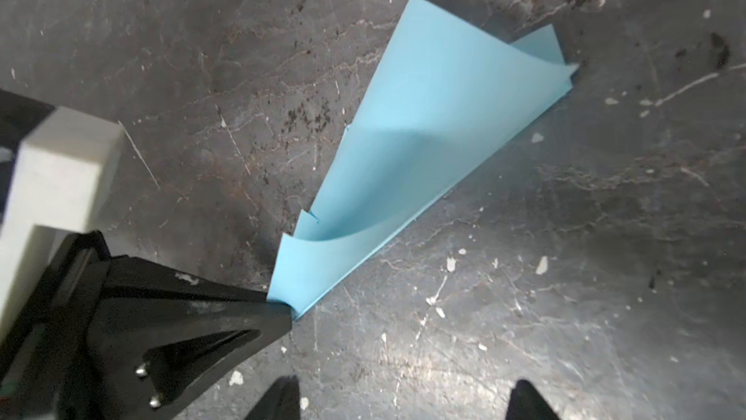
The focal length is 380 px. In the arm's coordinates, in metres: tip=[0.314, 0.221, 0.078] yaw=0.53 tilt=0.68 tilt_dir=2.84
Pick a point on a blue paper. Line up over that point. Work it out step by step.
Blue paper: pixel (458, 89)
Spot straight below the gripper: (479, 313)
Offset right in the picture ≈ -0.007 m
Offset up in the picture ≈ 0.085 m
Picture right, in the arm's axes = (cos(yaw), sin(yaw)) = (cos(0.53), sin(0.53)) = (0.863, 0.506)
Picture up, in the arm's axes = (-sin(yaw), cos(yaw)) = (-0.506, 0.863)
Move = offset right × picture right + offset up × picture up = -0.007 × (0.863, 0.506) + 0.085 × (-0.506, 0.863) = (-0.049, 0.070) m
New position = tip + move = (0.314, 0.221) + (-0.049, 0.070) = (0.265, 0.291) m
Distance to move = √((-0.049)² + 0.070²) = 0.085 m
Lined up to begin with (within 0.02 m)? 0.085 ≥ 0.02, so no
